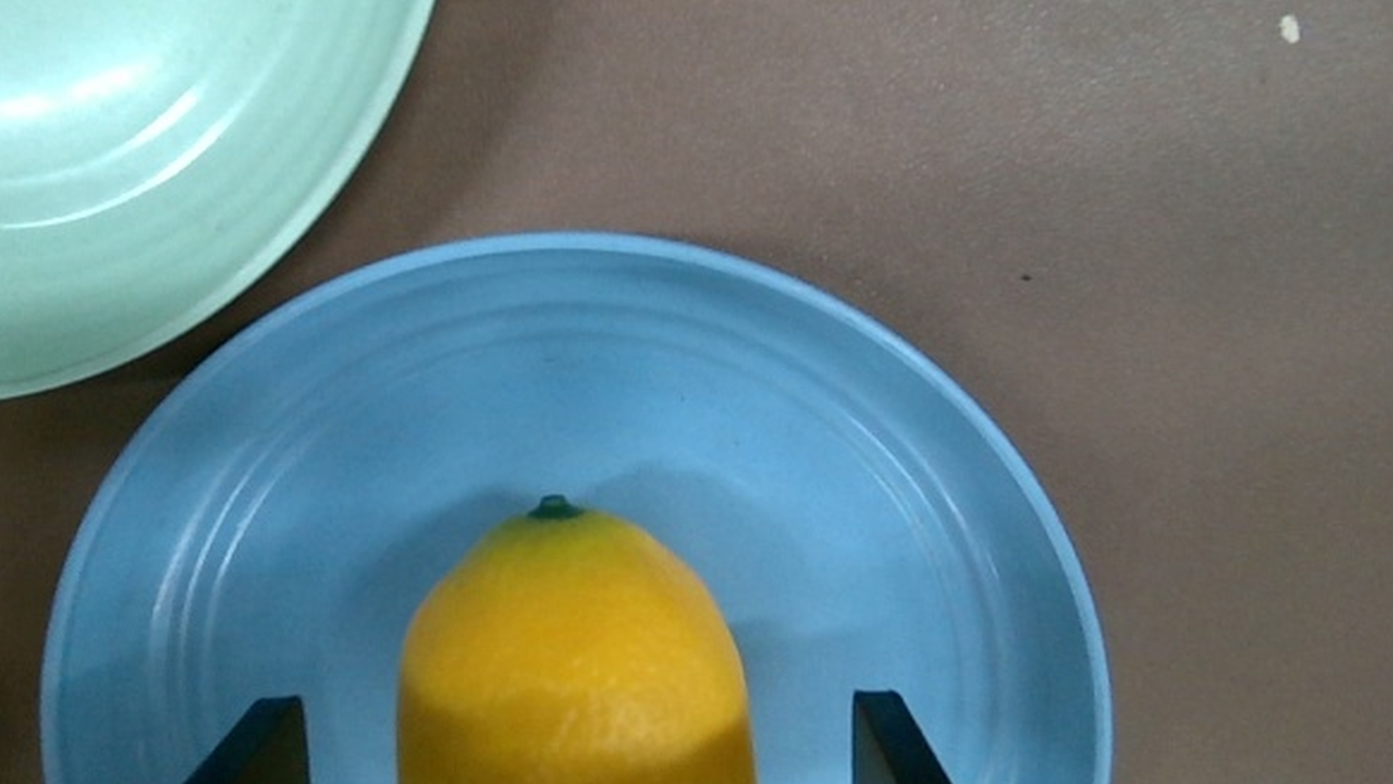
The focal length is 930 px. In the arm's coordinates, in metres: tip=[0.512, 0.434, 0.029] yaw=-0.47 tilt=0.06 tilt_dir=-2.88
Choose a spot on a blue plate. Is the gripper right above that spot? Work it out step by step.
Blue plate: at (899, 515)
Going straight down, the gripper lands at: (580, 710)
Offset right in the image ~ 0.059 m
Offset up in the image ~ 0.032 m
Image right, in the arm's axes = (cos(yaw), sin(yaw)) = (cos(-0.47), sin(-0.47)) = (0.892, -0.453)
Image up, in the arm's axes = (-sin(yaw), cos(yaw)) = (0.453, 0.892)
Move = offset right * image right + offset up * image up = 0.059 * (0.892, -0.453) + 0.032 * (0.453, 0.892) = (0.067, 0.002) m
Target = tip + move = (0.512, 0.434) + (0.067, 0.002) = (0.579, 0.436) m
Length of the move = sqrt(0.067**2 + 0.002**2) = 0.067 m
Lined up (within 0.02 m)? 0.067 >= 0.02, so no
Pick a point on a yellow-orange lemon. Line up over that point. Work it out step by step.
Yellow-orange lemon: at (577, 715)
Going straight down, the gripper lands at: (580, 710)
Offset right in the image ~ 0.002 m
Offset up in the image ~ 0.013 m
Image right, in the arm's axes = (cos(yaw), sin(yaw)) = (cos(-0.47), sin(-0.47)) = (0.892, -0.453)
Image up, in the arm's axes = (-sin(yaw), cos(yaw)) = (0.453, 0.892)
Move = offset right * image right + offset up * image up = 0.002 * (0.892, -0.453) + 0.013 * (0.453, 0.892) = (0.008, 0.011) m
Target = tip + move = (0.512, 0.434) + (0.008, 0.011) = (0.520, 0.445) m
Length of the move = sqrt(0.008**2 + 0.011**2) = 0.014 m
Already lined up (within 0.02 m)? 0.014 < 0.02, so yes
